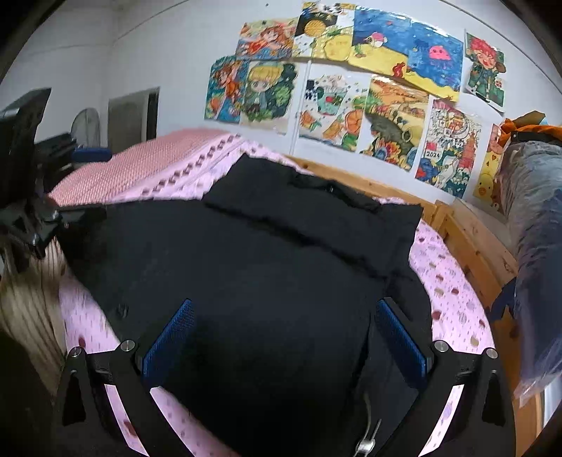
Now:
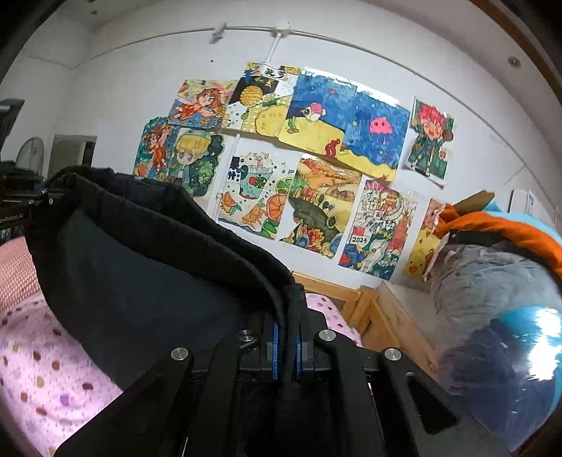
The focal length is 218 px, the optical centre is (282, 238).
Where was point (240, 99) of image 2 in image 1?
[305, 32]
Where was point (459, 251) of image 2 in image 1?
[521, 149]
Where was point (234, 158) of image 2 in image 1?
[308, 81]
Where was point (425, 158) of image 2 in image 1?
[483, 85]
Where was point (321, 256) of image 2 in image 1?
[399, 169]
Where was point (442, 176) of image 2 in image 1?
[500, 104]
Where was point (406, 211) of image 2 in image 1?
[472, 132]
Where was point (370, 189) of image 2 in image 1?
[438, 108]
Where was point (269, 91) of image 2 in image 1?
[331, 23]
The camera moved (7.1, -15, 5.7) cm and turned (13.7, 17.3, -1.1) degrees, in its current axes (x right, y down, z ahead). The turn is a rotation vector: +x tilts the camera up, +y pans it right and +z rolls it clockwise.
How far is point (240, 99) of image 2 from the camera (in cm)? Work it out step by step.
In image 1: (305, 32)
Lens distortion: too large to triangulate
Depth by eye ~ 77.0 cm
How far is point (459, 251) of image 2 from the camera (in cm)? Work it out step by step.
In image 1: (521, 149)
Lens distortion: too large to triangulate
Depth by eye ~ 35.2 cm
